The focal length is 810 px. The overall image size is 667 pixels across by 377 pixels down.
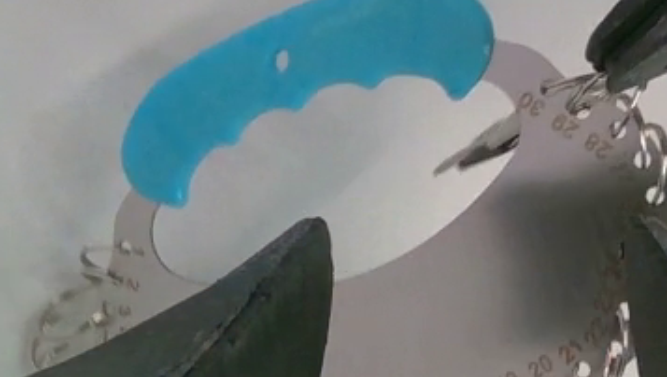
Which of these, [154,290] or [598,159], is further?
[154,290]

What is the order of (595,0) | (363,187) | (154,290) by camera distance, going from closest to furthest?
(154,290), (363,187), (595,0)

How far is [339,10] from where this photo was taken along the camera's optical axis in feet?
0.694

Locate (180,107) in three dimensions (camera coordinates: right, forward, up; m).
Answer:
(-0.041, 0.236, 0.023)

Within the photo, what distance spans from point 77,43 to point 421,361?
193 mm

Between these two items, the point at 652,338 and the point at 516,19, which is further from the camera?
the point at 516,19

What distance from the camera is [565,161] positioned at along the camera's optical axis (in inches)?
6.64

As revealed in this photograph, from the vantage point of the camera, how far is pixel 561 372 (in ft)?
0.569

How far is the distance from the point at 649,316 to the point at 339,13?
0.397 ft

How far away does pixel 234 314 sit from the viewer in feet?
0.336

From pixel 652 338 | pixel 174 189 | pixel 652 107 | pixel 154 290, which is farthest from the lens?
pixel 652 107

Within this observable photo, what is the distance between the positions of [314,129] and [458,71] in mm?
125

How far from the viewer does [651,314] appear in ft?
0.393

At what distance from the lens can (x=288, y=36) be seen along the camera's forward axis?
218 mm

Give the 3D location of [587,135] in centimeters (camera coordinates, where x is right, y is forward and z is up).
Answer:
(5.5, 16.8, 1.1)

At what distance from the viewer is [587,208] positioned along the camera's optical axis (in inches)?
6.65

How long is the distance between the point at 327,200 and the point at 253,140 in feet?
0.118

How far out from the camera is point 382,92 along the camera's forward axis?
1.089 feet

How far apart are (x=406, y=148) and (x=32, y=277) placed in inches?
5.37

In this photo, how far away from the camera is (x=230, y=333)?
96mm

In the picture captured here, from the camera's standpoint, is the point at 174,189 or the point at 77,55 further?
the point at 77,55

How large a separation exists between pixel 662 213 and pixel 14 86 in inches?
8.93

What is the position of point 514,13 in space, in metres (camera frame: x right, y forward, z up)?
(0.086, 0.371, 0.083)
